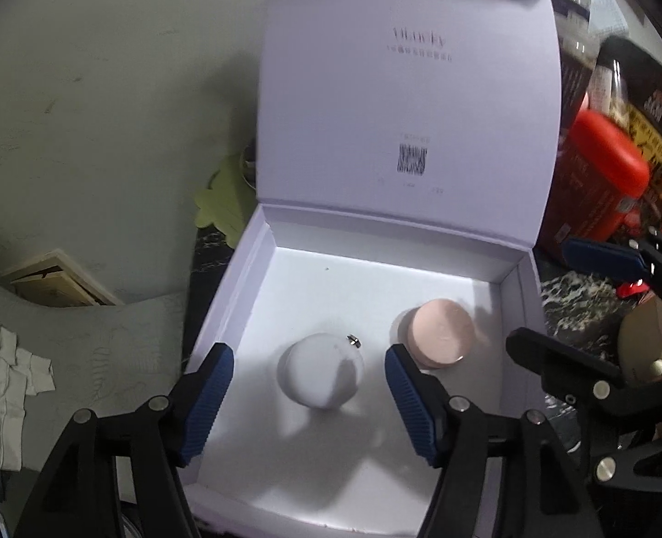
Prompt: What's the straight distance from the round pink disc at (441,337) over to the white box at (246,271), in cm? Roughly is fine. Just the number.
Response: 15

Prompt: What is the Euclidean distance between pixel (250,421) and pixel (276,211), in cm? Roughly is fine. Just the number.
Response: 16

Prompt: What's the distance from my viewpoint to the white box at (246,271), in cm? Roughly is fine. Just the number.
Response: 21

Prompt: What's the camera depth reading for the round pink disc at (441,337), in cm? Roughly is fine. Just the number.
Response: 19

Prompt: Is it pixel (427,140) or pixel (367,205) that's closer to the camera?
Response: pixel (427,140)

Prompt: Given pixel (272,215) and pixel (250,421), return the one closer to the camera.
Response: pixel (250,421)

